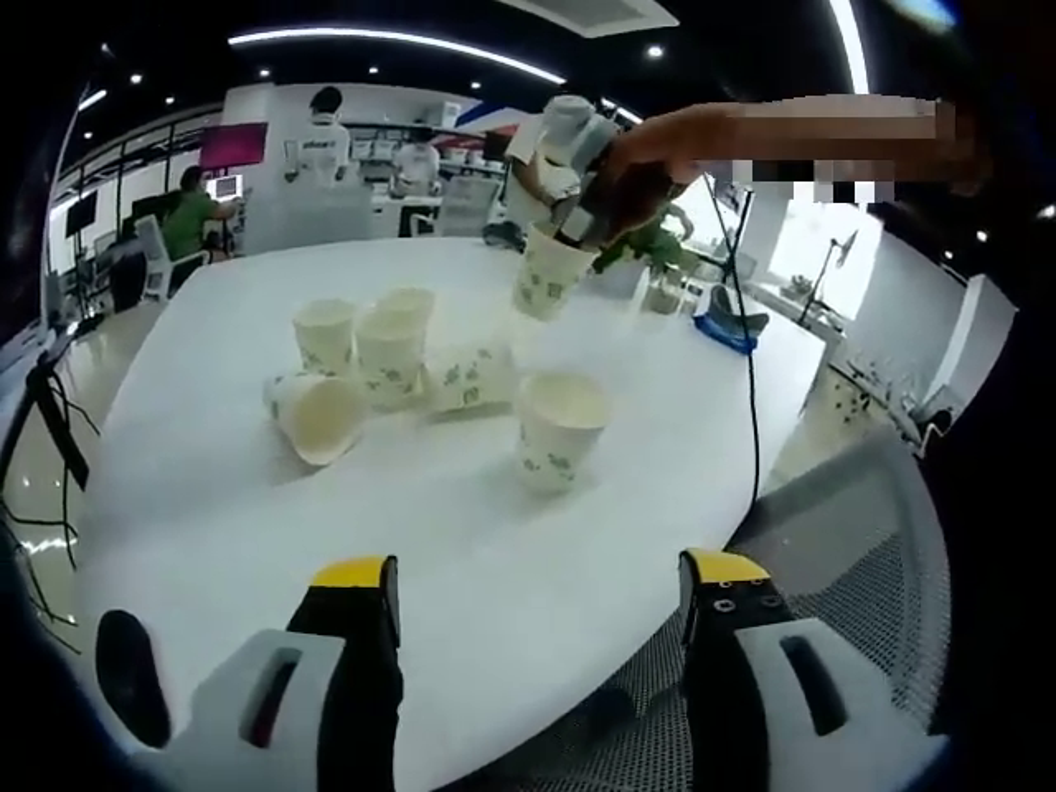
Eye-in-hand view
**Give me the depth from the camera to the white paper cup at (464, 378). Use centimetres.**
31.7 centimeters

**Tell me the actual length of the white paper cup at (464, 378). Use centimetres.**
8.8 centimeters

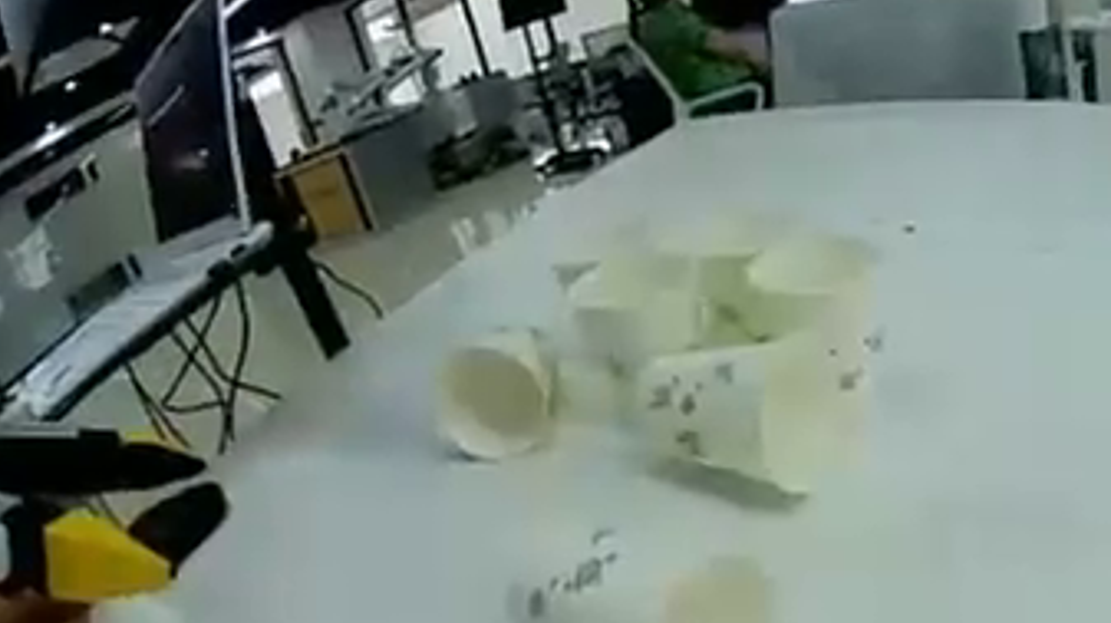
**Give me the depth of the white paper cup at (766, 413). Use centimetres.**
29.4 centimeters

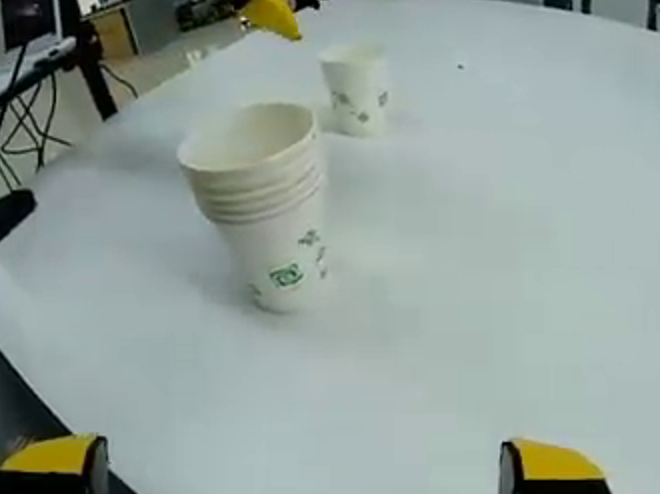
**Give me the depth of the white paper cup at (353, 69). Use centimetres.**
36.4 centimeters

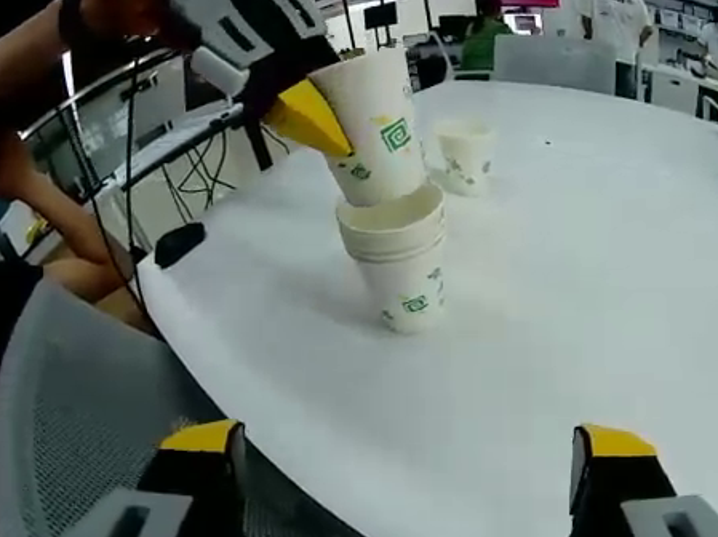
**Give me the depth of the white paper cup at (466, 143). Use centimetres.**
37.1 centimeters

